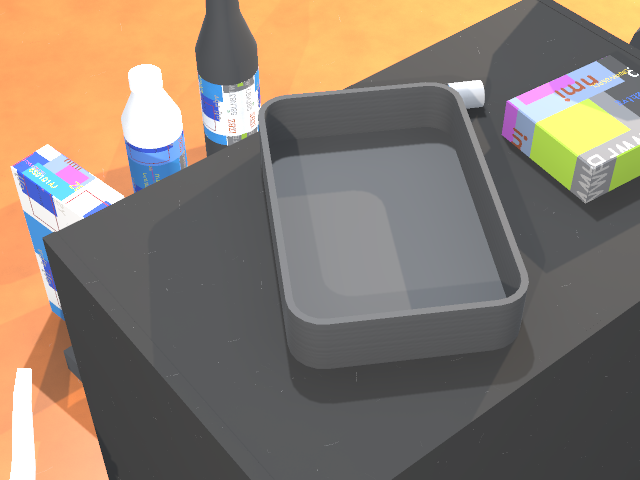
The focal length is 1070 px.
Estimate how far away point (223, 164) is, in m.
0.690
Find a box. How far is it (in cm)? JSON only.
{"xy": [581, 127], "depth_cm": 66.7}
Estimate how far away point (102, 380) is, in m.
0.690
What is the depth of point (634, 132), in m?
0.663
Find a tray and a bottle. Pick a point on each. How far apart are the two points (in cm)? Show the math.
Tray: pixel (386, 227), depth ≈ 64.3 cm
Bottle: pixel (152, 129), depth ≈ 97.5 cm
Difference across the image ≈ 21.5 cm
Depth difference = 97.5 - 64.3 = 33.2 cm
Total distance = √(difference across the image² + depth difference²) = √(21.5² + 33.2²) = 39.6 cm
